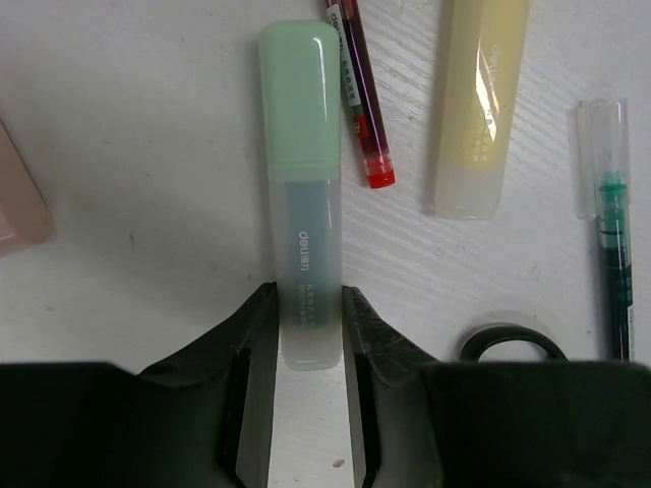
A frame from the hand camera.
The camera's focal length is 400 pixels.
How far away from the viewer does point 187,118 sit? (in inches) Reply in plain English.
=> About 5.1 inches from the camera.
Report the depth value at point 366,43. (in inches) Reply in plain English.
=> Around 5.1 inches.
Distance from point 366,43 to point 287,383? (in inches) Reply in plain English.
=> About 5.1 inches.
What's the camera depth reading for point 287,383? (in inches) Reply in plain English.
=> Approximately 6.4 inches.
